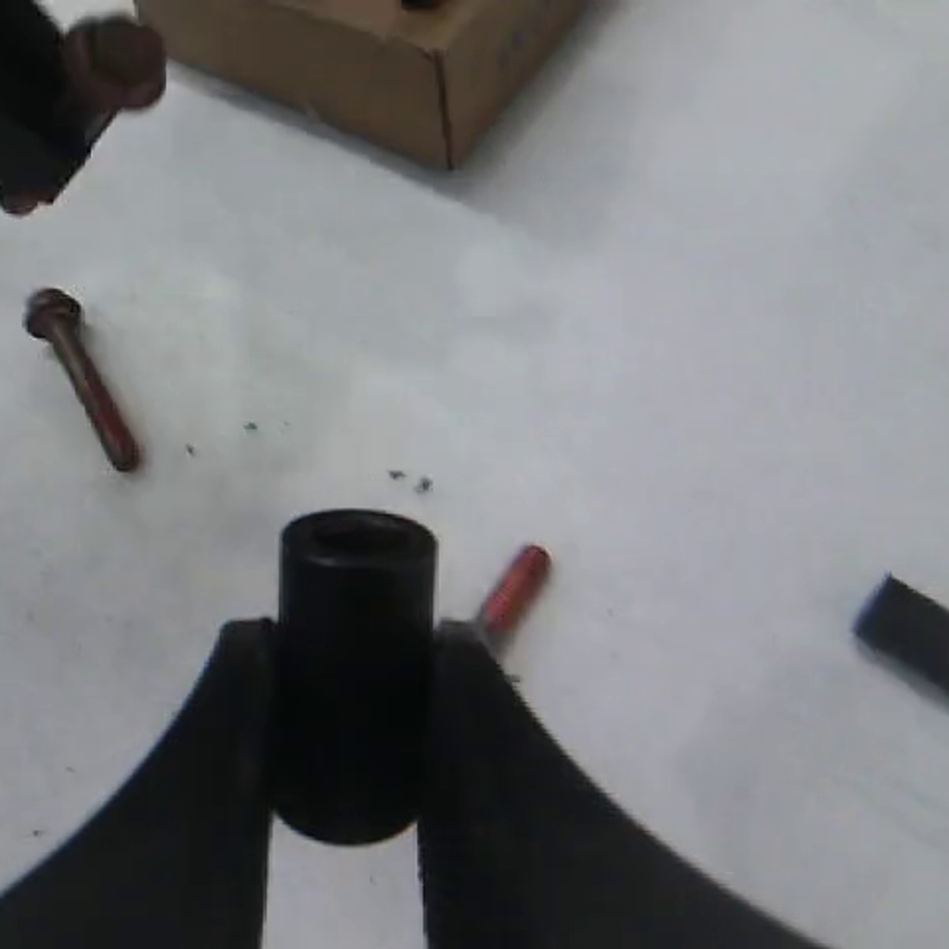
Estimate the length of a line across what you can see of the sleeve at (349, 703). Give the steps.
Actual size ~ 3.8 cm
Edge pixels: (343, 845), (359, 511)
Apparent size = sqrt((359 - 343)**2 + (845 - 511)**2) = 334 px
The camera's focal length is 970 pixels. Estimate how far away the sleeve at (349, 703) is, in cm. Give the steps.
Depth = focal length * actual size / apparent size = 970 * 3.8 / 334 = 11.0 cm
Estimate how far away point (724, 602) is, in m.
0.267
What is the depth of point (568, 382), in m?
0.305
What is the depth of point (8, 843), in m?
0.265
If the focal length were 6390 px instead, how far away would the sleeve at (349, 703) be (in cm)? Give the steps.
Depth = focal length * actual size / apparent size = 6390 * 3.8 / 334 = 72.7 cm
